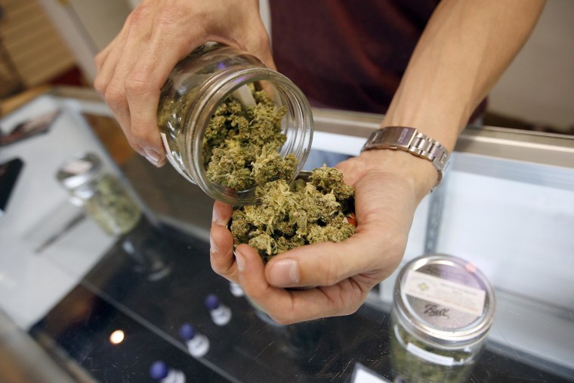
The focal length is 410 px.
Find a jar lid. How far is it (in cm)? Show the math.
Position in the image: (444, 301)
Endpoints: (396, 279), (492, 323)
Span in pixels = sqrt((492 - 396)^2 + (323 - 279)^2) = 106 px
Real span: about 7.9 cm
Depth = focal length * real span / span in pixels = 410 * 7.9 / 106 = 30.6 cm
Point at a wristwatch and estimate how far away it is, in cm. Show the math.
Position in the image: (411, 146)
Endpoints: (373, 132), (448, 159)
Span in pixels = sqrt((448 - 373)^2 + (159 - 132)^2) = 80 px
Real span: about 6.3 cm
Depth = focal length * real span / span in pixels = 410 * 6.3 / 80 = 32.3 cm
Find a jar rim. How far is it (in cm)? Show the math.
Position in the image: (208, 110)
Endpoints: (194, 178), (282, 75)
Span in pixels = sqrt((282 - 194)^2 + (178 - 75)^2) = 135 px
Real span: about 8.6 cm
Depth = focal length * real span / span in pixels = 410 * 8.6 / 135 = 26.1 cm
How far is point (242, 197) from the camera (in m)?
0.301
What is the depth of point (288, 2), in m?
0.436
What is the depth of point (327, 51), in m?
0.441
